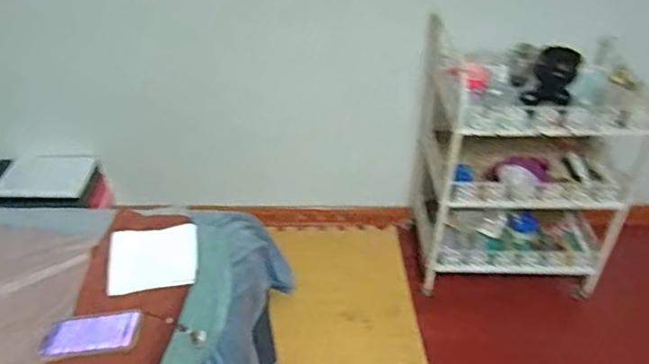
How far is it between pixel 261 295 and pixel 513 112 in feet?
2.406

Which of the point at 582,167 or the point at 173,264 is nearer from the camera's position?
the point at 173,264

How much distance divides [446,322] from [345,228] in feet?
1.543

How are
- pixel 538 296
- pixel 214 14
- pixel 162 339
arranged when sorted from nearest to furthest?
pixel 162 339
pixel 538 296
pixel 214 14

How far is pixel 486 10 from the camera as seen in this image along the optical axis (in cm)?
163.2

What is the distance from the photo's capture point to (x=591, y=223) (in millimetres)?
1857

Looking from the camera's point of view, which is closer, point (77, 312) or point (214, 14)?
point (77, 312)

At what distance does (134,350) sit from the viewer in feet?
2.857

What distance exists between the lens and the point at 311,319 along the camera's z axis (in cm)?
176.0

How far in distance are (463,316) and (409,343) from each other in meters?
0.168

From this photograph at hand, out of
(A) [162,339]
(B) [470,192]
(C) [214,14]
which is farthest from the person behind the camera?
(C) [214,14]

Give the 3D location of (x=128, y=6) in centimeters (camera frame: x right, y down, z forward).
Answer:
(-65.9, -59.1, 193.4)

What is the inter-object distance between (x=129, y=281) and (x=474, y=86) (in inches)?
39.96

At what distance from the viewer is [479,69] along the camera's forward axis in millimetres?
1595

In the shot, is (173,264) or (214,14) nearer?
(173,264)

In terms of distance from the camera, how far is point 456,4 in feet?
5.412

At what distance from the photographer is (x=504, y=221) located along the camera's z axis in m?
1.777

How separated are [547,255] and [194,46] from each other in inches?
51.66

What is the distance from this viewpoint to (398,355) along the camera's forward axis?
1682 mm

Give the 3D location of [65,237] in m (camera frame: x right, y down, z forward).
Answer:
(-0.511, 0.110, 1.146)

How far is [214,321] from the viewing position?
996 mm

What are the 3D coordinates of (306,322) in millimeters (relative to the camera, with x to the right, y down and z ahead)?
(-55, 401, 1748)

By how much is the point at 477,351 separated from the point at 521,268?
0.269 meters
